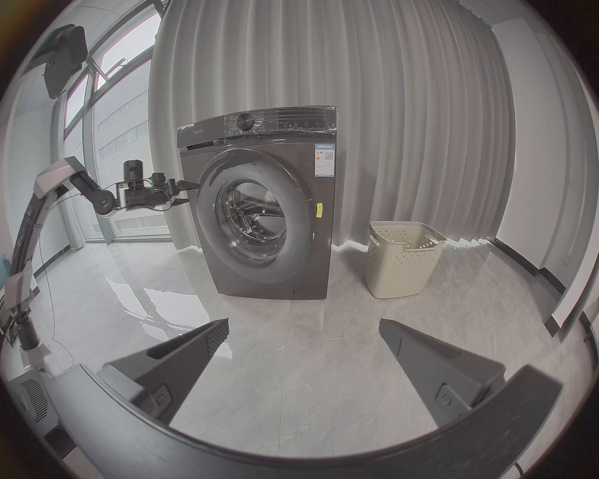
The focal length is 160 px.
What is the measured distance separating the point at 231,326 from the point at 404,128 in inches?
61.16

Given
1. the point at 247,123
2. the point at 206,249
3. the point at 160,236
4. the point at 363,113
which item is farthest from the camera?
the point at 160,236

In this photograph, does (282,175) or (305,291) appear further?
(305,291)

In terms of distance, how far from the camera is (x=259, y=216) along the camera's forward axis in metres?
0.661

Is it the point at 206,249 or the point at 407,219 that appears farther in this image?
the point at 407,219

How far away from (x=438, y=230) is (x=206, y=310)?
6.136ft

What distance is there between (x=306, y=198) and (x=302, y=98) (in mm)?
775

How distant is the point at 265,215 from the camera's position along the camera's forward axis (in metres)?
0.658

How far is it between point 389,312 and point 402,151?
3.419ft

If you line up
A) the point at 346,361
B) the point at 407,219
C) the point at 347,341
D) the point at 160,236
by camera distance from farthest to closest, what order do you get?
the point at 160,236 → the point at 407,219 → the point at 347,341 → the point at 346,361

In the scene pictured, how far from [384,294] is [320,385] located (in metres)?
0.537

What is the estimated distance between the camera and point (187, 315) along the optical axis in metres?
0.680

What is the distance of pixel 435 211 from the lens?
3.572 feet

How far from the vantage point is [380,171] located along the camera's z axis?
1008mm

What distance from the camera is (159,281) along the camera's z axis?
89.8 cm

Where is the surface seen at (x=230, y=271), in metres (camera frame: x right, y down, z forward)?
(-0.331, 0.154, 0.731)

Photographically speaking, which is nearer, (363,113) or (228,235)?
(228,235)

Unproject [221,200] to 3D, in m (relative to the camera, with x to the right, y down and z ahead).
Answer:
(-0.304, -0.151, 0.578)

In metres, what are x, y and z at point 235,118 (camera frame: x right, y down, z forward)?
(-0.213, -0.400, 0.440)

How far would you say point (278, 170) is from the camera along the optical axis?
522 mm

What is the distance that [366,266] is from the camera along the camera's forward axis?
872mm

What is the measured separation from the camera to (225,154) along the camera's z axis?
1.622ft

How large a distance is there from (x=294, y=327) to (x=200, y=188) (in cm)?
69.9
